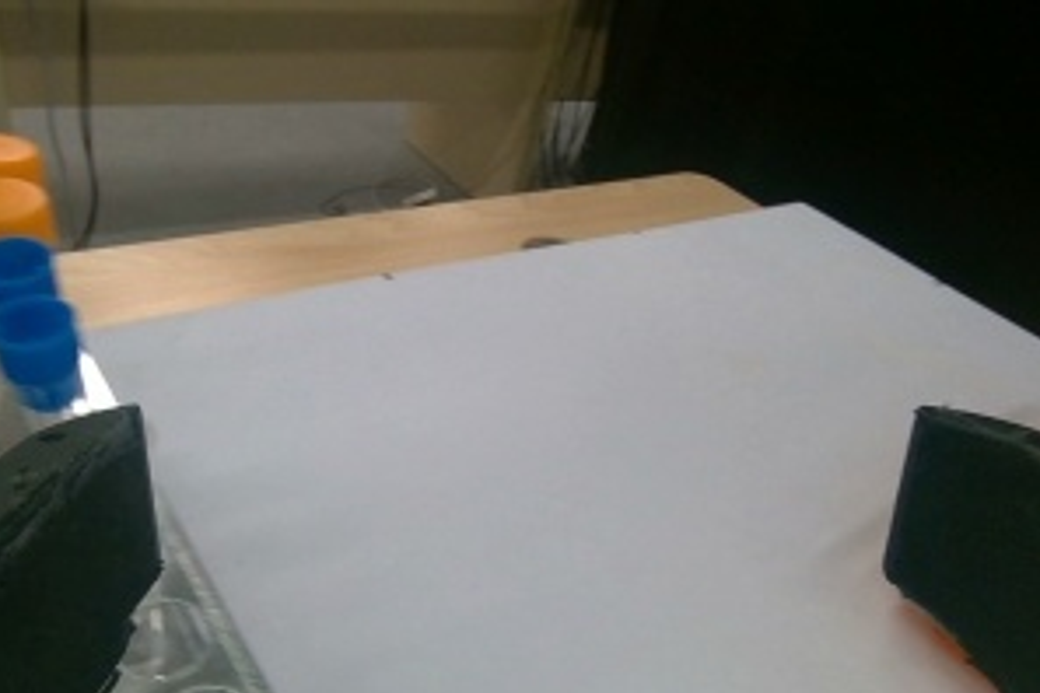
hey which is further back, the orange-capped tube near [1, 208] or the blue cap near [29, 323]
A) the orange-capped tube B) the blue cap
A

Before I go further, how long is the blue cap near [29, 323]?
A) 0.9 inches B) 2.8 inches C) 1.9 inches D) 1.3 inches
A

